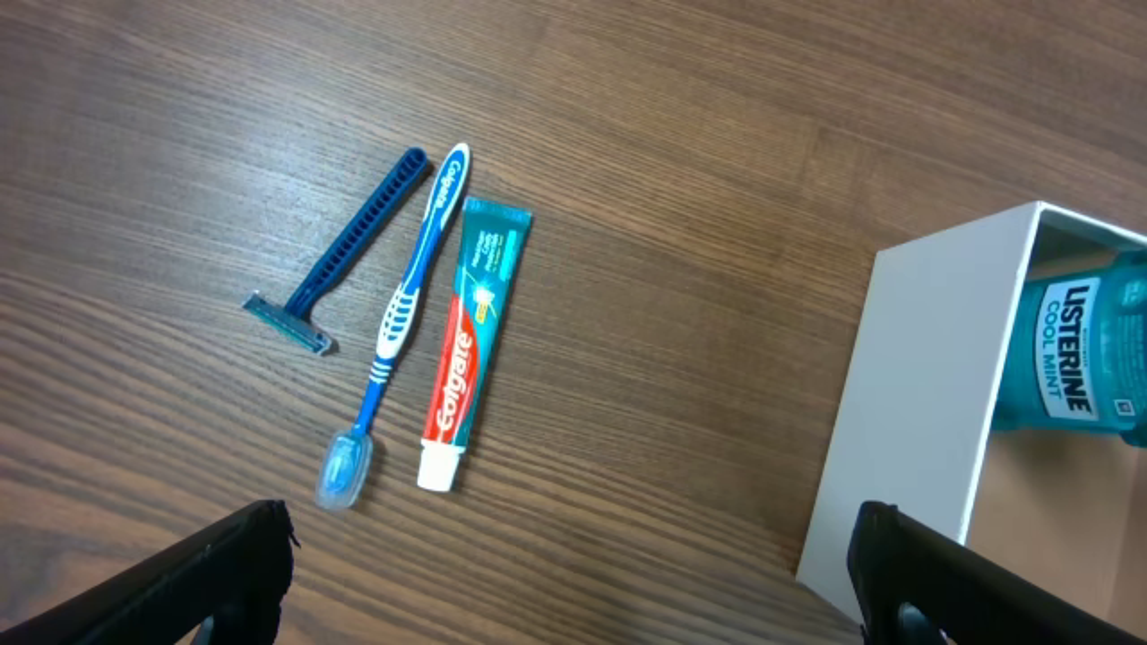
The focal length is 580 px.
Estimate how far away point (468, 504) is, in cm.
28.9
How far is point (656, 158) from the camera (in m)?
0.314
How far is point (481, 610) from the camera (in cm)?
28.5
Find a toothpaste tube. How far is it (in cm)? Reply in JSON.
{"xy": [495, 224], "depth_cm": 29.4}
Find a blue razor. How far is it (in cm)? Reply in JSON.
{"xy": [289, 316], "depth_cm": 27.2}
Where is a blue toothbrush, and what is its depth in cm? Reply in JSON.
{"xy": [352, 447], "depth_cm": 26.8}
